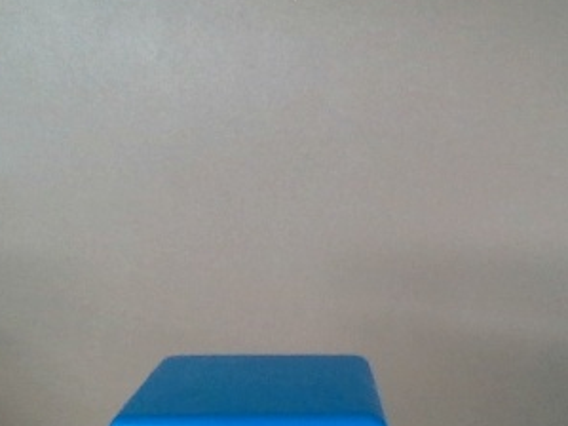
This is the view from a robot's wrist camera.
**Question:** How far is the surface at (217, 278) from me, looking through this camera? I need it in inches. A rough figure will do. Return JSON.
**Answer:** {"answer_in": 17}

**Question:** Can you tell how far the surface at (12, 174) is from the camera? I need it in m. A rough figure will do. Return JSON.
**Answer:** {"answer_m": 0.44}

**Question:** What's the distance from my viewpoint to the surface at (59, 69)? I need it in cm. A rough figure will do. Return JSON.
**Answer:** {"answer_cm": 43}

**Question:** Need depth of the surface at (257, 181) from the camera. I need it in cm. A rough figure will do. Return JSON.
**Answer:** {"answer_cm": 42}

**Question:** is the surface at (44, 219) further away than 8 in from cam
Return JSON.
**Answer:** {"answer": true}

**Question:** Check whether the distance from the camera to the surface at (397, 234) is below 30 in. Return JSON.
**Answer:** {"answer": true}

